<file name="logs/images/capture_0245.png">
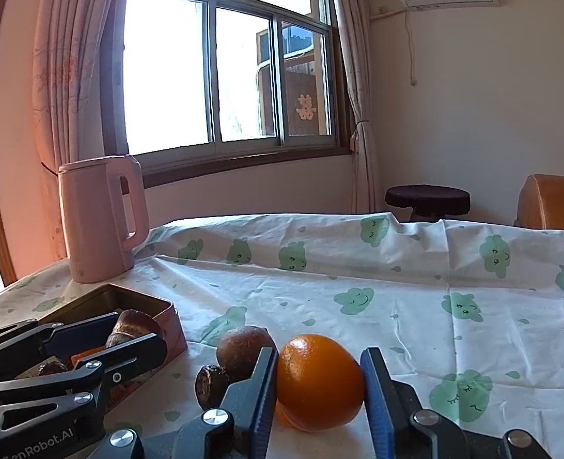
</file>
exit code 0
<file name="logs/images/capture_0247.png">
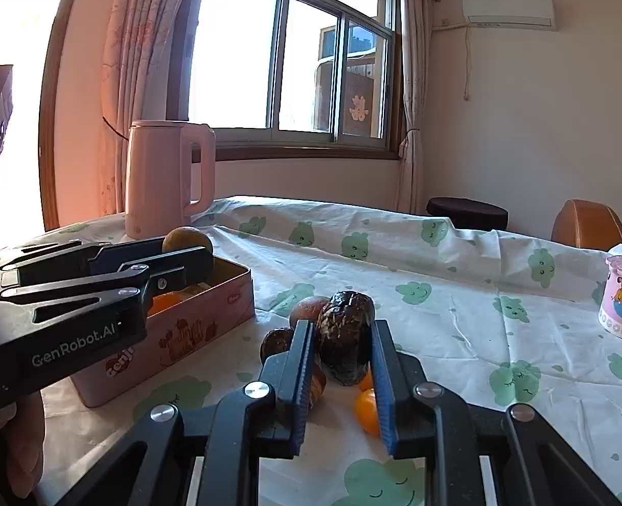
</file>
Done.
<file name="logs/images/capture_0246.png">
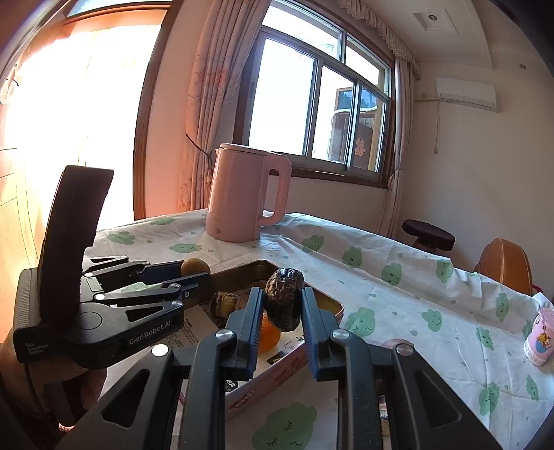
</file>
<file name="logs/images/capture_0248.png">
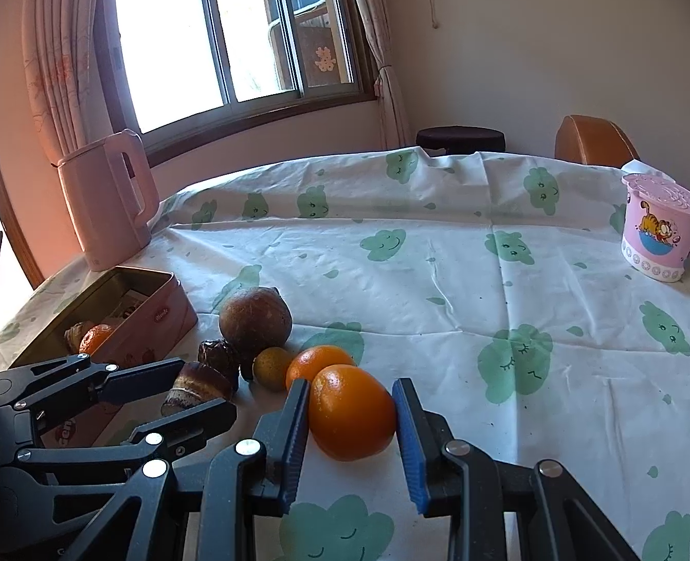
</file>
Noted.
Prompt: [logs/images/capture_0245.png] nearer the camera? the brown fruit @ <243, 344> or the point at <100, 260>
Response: brown fruit @ <243, 344>

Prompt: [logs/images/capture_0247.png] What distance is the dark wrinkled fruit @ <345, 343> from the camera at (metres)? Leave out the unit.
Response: 0.11

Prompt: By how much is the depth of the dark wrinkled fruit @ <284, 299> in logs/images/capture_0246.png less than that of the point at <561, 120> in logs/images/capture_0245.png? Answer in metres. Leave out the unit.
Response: 1.38

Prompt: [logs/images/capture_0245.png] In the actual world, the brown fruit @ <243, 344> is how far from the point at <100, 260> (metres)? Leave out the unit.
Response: 0.41

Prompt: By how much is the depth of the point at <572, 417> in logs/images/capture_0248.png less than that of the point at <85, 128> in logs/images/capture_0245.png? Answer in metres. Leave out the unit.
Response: 0.87

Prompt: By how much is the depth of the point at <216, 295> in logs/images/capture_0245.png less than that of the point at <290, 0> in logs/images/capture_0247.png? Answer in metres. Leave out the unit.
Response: 0.98

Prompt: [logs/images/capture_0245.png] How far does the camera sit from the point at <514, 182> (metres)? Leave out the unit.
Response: 1.86

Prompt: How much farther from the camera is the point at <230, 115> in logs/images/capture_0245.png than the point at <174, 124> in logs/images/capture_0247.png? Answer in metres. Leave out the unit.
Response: 1.23

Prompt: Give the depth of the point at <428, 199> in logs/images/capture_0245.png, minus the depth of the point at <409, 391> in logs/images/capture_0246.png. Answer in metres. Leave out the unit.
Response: 1.82

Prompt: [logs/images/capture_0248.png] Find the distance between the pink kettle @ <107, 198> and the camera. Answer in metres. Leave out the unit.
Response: 0.39

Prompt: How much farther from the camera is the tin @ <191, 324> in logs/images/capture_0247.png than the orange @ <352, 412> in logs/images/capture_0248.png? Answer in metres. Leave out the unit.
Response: 0.14

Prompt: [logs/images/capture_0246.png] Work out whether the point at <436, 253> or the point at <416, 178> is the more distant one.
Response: point at <416, 178>

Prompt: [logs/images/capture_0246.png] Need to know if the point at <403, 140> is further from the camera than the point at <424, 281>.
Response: yep

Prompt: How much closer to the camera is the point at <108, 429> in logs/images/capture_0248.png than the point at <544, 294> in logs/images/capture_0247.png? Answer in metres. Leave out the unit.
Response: 0.18

